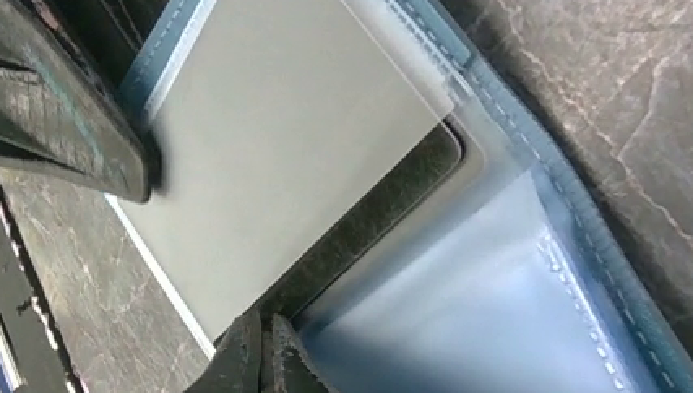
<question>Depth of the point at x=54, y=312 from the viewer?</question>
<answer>From the viewpoint of this photo, the point at x=54, y=312 is 244 millimeters away.</answer>
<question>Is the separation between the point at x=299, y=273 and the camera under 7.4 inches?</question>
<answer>yes</answer>
